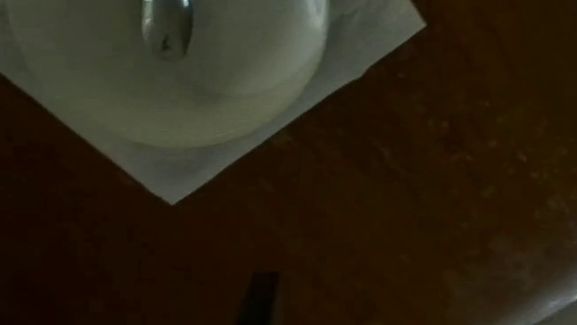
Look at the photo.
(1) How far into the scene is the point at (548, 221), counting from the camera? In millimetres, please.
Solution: approx. 706 millimetres
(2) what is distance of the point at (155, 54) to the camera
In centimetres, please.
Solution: approx. 49.4 centimetres
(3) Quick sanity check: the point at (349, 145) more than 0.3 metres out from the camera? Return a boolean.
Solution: true
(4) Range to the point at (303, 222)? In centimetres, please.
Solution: approx. 65.0 centimetres
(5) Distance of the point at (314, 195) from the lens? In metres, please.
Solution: approx. 0.630 metres
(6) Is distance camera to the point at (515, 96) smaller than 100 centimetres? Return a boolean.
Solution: true
